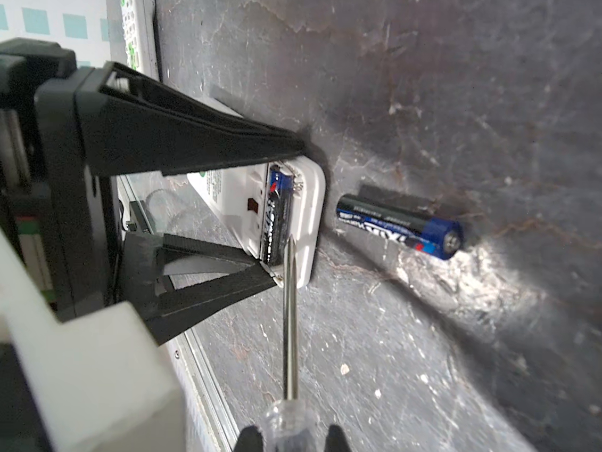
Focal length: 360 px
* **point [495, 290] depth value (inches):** 3.6
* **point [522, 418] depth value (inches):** 3.5
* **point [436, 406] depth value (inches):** 4.3
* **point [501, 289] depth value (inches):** 3.5
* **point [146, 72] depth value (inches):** 12.2
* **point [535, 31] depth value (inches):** 3.1
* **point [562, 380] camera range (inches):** 3.2
